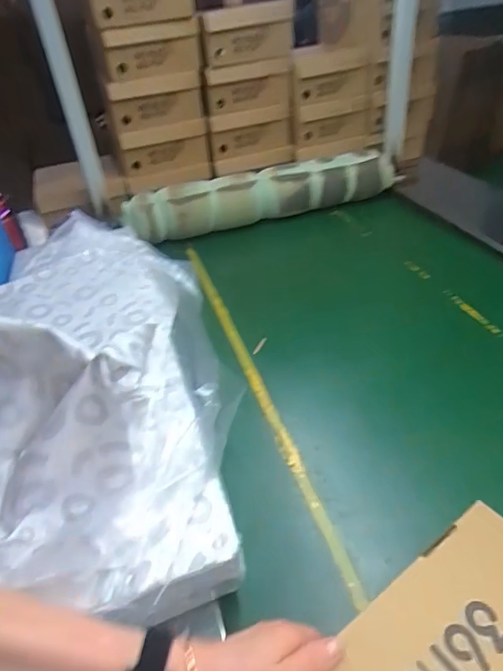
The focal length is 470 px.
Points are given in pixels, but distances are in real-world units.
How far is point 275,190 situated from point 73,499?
101.4cm

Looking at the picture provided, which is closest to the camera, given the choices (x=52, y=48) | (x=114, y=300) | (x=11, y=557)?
(x=11, y=557)

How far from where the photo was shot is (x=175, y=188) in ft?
4.14

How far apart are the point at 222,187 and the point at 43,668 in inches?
44.78

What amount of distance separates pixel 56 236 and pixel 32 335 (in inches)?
23.41

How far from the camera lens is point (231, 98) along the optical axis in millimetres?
1307

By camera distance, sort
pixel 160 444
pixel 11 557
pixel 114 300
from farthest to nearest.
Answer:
pixel 114 300
pixel 160 444
pixel 11 557

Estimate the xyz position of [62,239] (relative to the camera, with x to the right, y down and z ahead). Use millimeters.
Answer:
(-408, -207, 1001)

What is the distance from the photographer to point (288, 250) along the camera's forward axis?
1311mm

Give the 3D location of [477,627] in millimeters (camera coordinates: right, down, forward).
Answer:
(181, 235, 381)

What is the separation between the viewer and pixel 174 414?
0.62m

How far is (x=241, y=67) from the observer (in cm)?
128.3

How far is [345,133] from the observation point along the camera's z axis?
144.7 centimetres

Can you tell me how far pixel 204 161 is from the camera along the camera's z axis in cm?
135.3

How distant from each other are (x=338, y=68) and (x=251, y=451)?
47.66 inches

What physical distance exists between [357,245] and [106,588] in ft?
3.38

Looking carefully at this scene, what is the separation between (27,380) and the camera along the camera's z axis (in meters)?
0.53

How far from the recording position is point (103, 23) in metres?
1.18

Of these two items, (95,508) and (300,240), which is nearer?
(95,508)

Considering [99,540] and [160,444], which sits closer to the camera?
[99,540]

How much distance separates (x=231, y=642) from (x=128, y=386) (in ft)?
0.81

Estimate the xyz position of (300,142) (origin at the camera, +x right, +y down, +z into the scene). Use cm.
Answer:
(15.2, -60.3, 144.9)

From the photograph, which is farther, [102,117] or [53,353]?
[102,117]
